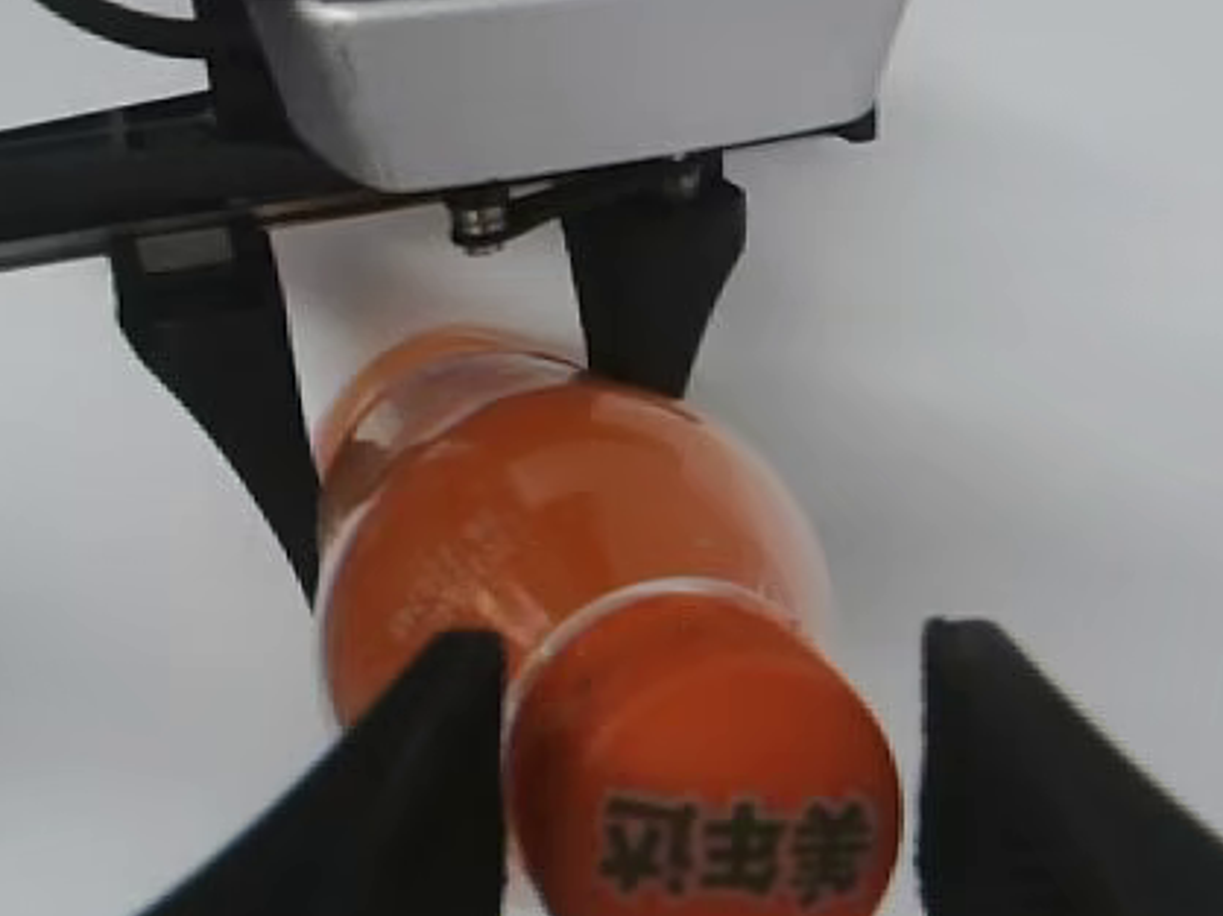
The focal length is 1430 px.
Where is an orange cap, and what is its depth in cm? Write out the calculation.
Location: (703, 771)
Endpoints: (547, 903), (856, 697)
Span in pixels = √((856 − 547)² + (903 − 697)²) = 371 px
True span ≈ 2.8 cm
Depth = focal length × true span / span in pixels = 1430 × 2.8 / 371 = 10.8 cm
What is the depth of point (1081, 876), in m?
0.081
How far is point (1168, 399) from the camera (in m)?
0.383
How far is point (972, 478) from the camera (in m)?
0.370
